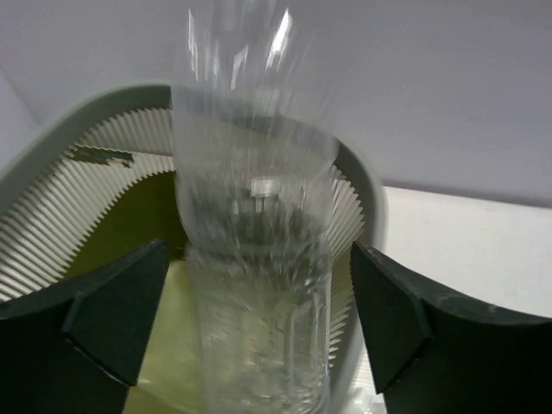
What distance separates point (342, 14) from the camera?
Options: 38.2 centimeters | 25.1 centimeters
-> 38.2 centimeters
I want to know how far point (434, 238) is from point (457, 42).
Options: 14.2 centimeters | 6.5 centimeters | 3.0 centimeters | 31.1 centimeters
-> 31.1 centimeters
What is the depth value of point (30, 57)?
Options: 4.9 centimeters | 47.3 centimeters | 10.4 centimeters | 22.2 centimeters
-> 47.3 centimeters
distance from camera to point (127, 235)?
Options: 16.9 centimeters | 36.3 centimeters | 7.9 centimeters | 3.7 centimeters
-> 36.3 centimeters
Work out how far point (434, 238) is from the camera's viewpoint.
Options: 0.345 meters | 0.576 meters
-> 0.576 meters
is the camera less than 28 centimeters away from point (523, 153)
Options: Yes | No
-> No
